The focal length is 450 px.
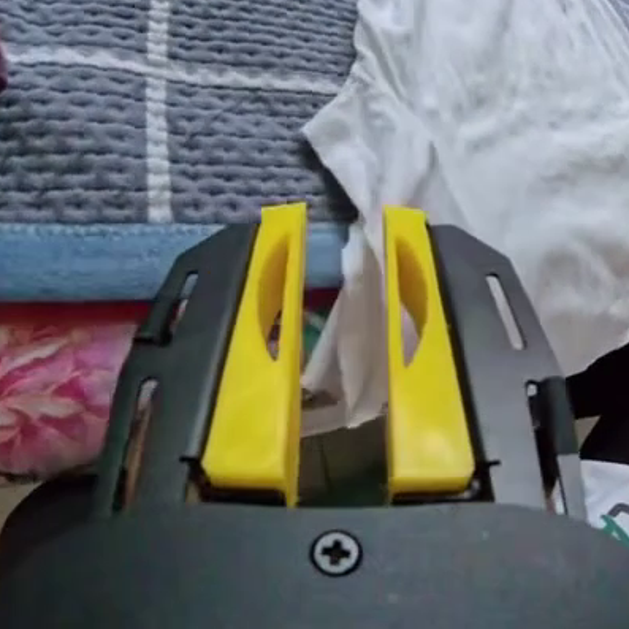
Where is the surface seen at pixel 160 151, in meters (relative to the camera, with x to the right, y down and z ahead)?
(-0.090, -0.090, 0.236)

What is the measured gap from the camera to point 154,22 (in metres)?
0.242

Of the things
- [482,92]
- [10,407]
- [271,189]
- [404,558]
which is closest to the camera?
[404,558]

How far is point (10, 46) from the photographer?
0.199 meters

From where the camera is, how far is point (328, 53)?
0.292 metres

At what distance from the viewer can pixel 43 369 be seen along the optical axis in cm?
21.0

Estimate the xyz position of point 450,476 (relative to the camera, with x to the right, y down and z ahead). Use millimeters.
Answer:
(21, 26, 68)

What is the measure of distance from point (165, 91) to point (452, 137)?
215mm

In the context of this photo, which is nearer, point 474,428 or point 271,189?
point 474,428

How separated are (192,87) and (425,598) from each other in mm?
283

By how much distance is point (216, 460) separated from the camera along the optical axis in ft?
0.234

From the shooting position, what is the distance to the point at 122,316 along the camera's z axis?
0.746ft

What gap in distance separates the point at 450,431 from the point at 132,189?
213 millimetres

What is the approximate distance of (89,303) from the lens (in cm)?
21.8

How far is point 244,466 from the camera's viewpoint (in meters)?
0.070

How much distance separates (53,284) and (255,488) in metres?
0.185

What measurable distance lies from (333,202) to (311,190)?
0.016m

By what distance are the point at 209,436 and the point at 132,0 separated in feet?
0.973

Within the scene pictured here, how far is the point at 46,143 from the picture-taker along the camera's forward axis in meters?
0.206

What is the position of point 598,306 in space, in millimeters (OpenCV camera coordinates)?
(277, 4, 388)

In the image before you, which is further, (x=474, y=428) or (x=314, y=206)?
(x=314, y=206)

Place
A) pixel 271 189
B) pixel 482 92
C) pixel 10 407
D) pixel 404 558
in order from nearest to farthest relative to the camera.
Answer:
pixel 404 558 → pixel 10 407 → pixel 271 189 → pixel 482 92

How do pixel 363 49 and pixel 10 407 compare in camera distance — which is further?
pixel 363 49
